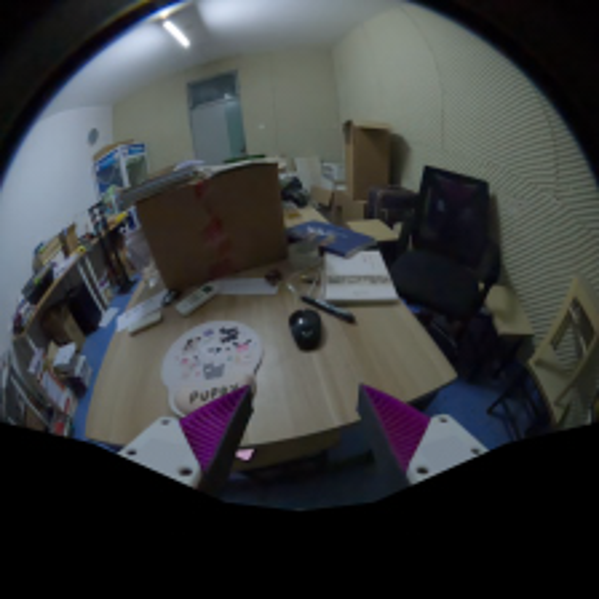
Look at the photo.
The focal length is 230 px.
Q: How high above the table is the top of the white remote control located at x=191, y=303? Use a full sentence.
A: The top of the white remote control located at x=191, y=303 is 0.018 metres above the table.
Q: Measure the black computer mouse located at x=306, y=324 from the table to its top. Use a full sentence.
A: The black computer mouse located at x=306, y=324 rises 0.037 metres from the table.
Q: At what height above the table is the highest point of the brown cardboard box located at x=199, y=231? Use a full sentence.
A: The top of the brown cardboard box located at x=199, y=231 is 0.297 metres above the table.
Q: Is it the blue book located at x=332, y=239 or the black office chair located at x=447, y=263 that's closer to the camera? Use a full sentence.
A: Looking at the blue book located at x=332, y=239 and the black office chair located at x=447, y=263, the camera sits closer to the blue book.
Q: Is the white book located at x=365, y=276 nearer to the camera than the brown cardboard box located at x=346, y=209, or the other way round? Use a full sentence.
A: Of the two, the brown cardboard box located at x=346, y=209 and the white book located at x=365, y=276, the one nearest the camera is the white book.
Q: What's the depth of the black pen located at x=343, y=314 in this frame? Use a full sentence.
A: In this image, the depth of the black pen located at x=343, y=314 is roughly 0.502 metres.
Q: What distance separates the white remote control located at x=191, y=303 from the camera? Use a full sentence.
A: The range from the camera to the white remote control located at x=191, y=303 is 0.587 metres.
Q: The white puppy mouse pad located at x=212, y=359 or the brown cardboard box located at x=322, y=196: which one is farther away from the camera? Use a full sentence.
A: Of the white puppy mouse pad located at x=212, y=359 and the brown cardboard box located at x=322, y=196, the more distant from the viewpoint is the brown cardboard box.
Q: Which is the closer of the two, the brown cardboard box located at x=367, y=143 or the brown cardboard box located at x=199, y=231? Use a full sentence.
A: Of the brown cardboard box located at x=199, y=231 and the brown cardboard box located at x=367, y=143, the one nearer the lens is the brown cardboard box located at x=199, y=231.
